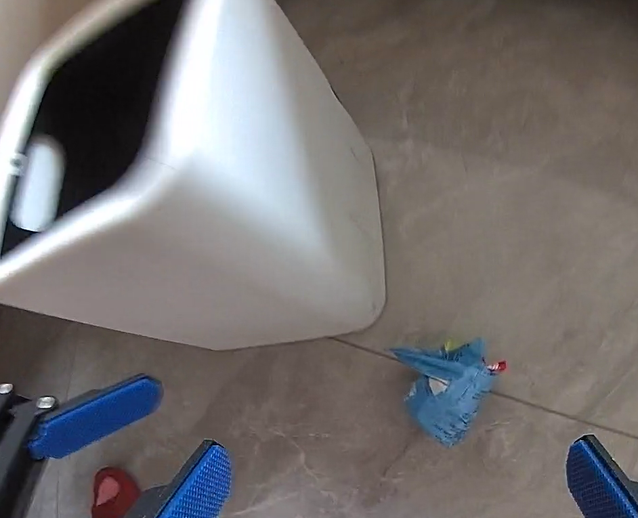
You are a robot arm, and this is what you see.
distance camera the surface at (532, 372) Roughly 13.1 inches.
Is the surface at (514, 76) or is the surface at (328, 11) the farther one from the camera? The surface at (328, 11).
Compute the depth of the surface at (380, 198) in camera coordinates. Roughly 17.2 inches.
Does the surface at (294, 509) lie beyond 7.6 inches of the camera? True or false? True.
How far is the surface at (606, 4) from the surface at (328, 11)? Roughly 15.8 inches.
Tell me how far into the scene the surface at (538, 500) sits, measured from the camera. Roughly 11.6 inches.
The surface at (606, 4) is how far from the camera? Roughly 15.8 inches.
what is distance between the surface at (380, 198) and the surface at (294, 509) Roughly 13.4 inches.
